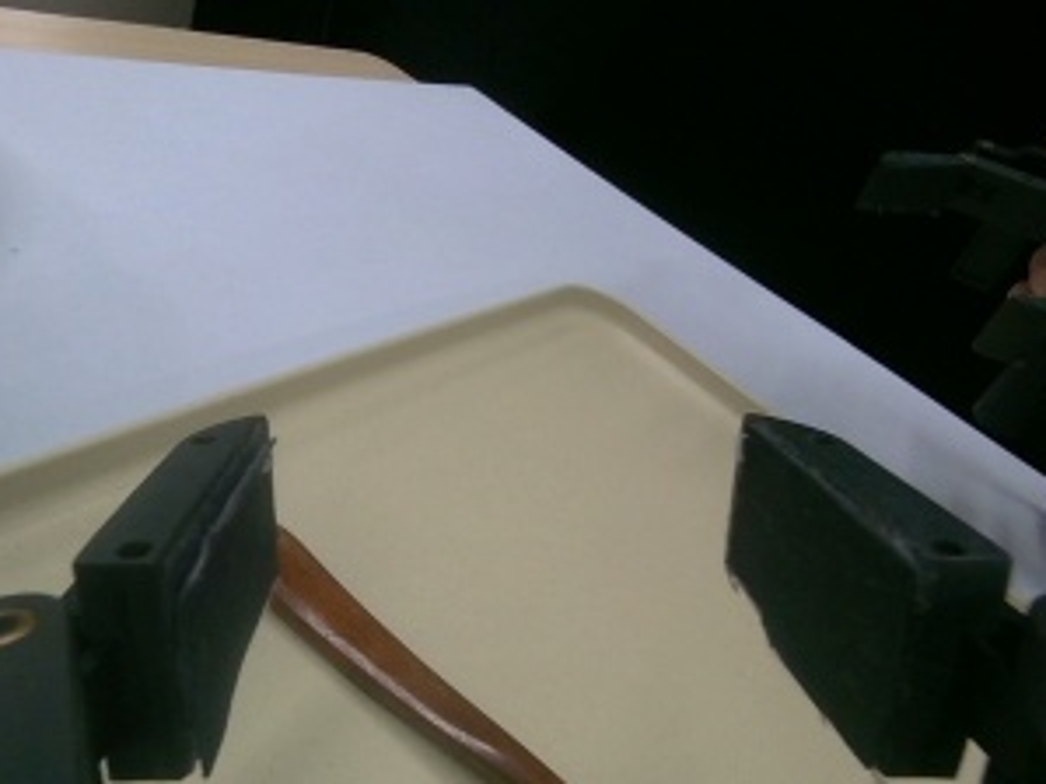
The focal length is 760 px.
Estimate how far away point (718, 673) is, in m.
0.23
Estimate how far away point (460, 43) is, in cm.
137.4
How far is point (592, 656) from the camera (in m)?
0.21
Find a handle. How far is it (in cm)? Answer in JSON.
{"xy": [390, 673], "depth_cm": 16.8}
